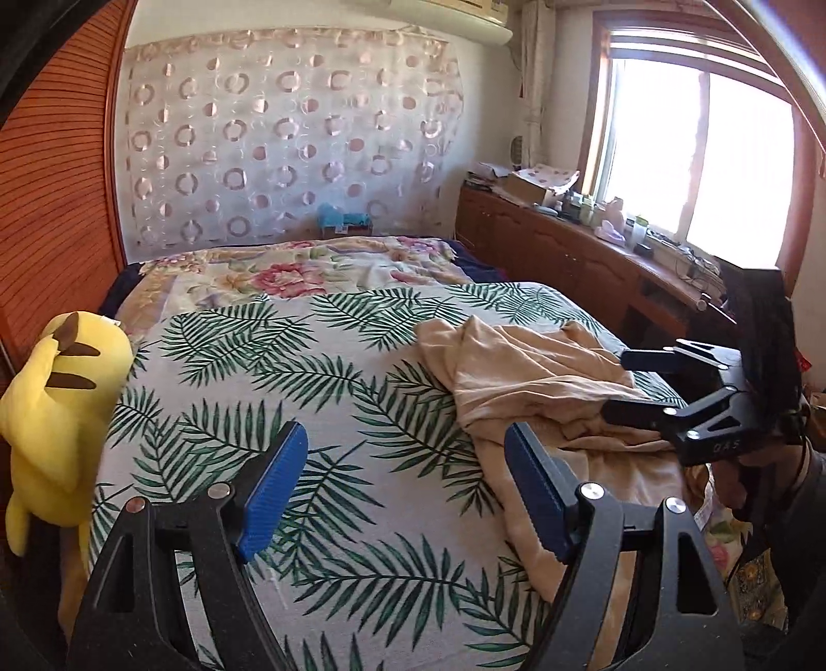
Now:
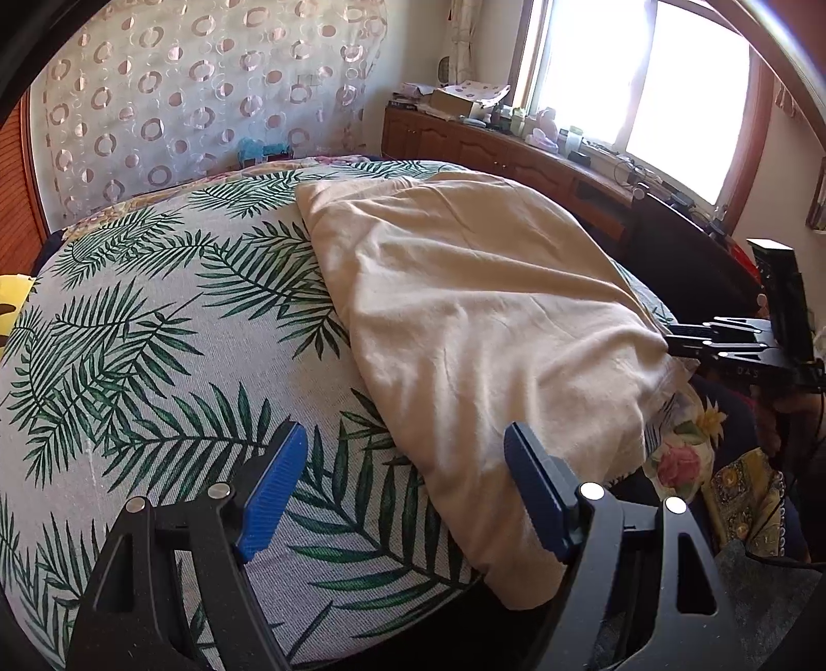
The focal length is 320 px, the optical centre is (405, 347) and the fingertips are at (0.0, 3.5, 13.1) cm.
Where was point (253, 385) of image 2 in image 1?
[433, 537]
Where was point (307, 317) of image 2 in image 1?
[465, 478]
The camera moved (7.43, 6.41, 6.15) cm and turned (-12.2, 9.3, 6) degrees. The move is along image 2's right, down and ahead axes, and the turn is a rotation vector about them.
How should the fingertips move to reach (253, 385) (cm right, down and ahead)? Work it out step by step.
Same point in image 1: (433, 537)
Lens distortion: too large to triangulate
Depth: about 14.7 cm
Right of the camera: about -7.6 cm
Down from the camera: about 1.9 cm
From the fingertips = (right, down, depth) - fingertips = (-7.6, 1.9, 14.7) - (0.0, 3.5, 13.1) = (-7.6, -1.6, 1.6) cm
Between the fingers? no
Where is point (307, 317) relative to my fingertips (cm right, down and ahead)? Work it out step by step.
Same point in image 1: (465, 478)
Lens distortion: too large to triangulate
Depth: about 18.6 cm
Right of the camera: about -5.9 cm
Down from the camera: about -1.8 cm
From the fingertips = (right, down, depth) - fingertips = (-5.9, -1.8, 18.6) - (0.0, 3.5, 13.1) = (-5.9, -5.3, 5.5) cm
Between the fingers? no
